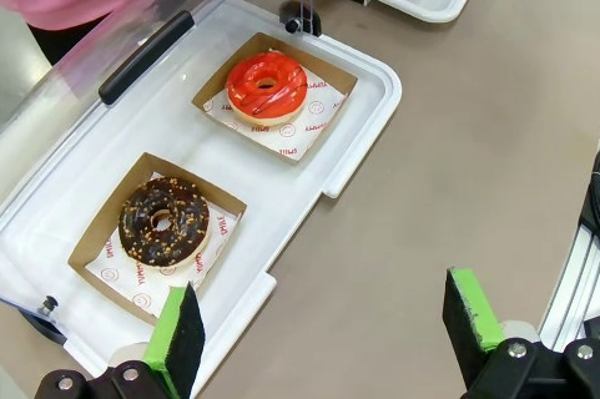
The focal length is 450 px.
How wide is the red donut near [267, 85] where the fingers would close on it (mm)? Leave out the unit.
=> 88
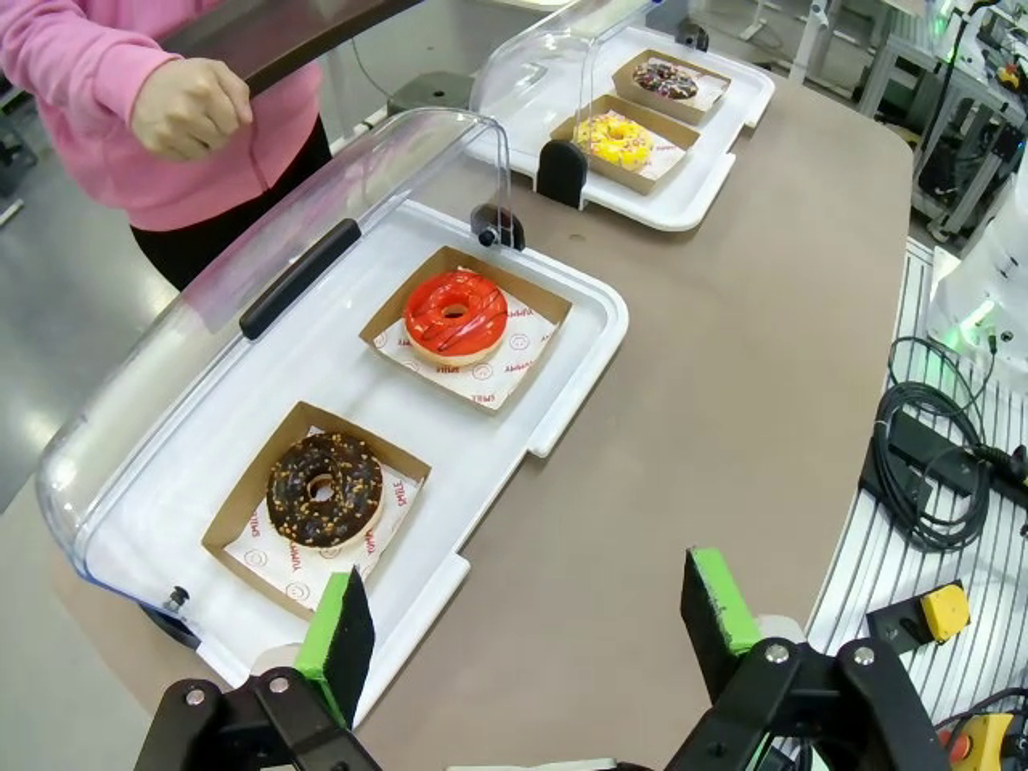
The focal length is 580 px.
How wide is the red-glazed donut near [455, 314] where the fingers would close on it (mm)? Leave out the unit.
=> 87
